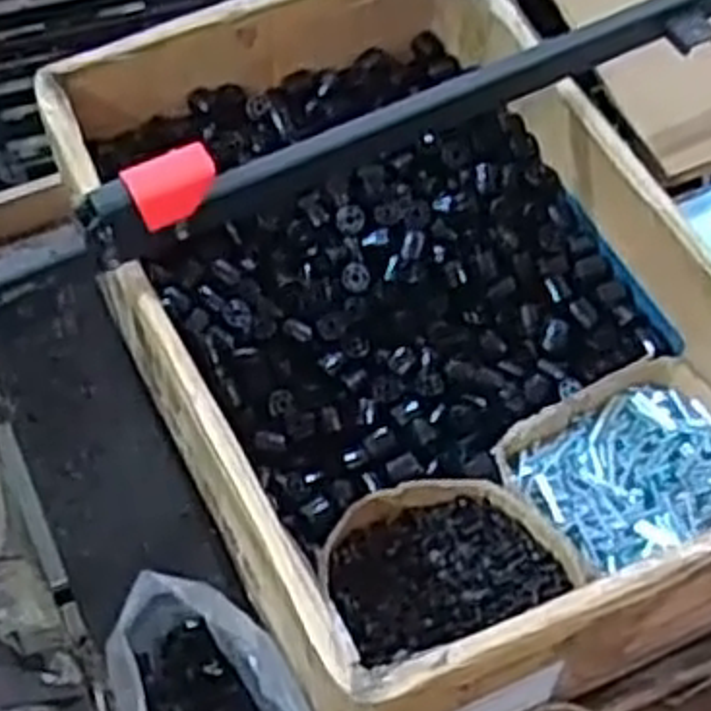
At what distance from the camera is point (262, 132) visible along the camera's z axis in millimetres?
970

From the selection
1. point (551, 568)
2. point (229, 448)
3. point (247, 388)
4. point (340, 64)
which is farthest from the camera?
point (340, 64)

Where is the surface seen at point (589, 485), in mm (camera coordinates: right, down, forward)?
(158, 88, 830)

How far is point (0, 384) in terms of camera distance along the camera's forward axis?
3.071ft

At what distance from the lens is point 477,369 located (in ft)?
2.92

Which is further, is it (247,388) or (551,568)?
(247,388)

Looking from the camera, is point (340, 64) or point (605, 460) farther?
point (340, 64)

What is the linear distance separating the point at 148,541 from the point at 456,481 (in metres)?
0.23

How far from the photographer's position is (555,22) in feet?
3.24

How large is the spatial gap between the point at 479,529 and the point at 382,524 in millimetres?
64

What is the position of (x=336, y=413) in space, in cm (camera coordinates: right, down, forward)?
(-1.4, 4.1, 86.2)

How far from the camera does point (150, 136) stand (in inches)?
37.25

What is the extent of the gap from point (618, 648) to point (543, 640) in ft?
0.35

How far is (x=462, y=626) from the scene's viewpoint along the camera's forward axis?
2.506 feet

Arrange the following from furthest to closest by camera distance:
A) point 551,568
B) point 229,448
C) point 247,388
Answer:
point 247,388
point 551,568
point 229,448

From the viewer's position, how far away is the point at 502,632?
0.64m

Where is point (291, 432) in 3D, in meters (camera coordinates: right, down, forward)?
(-0.046, 0.055, 0.863)

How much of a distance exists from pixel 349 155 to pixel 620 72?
229 mm

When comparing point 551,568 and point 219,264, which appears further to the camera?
point 219,264

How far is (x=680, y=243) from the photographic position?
2.686ft

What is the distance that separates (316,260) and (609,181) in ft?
0.70

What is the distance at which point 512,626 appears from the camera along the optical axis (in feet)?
2.12

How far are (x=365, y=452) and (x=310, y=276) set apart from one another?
0.15m
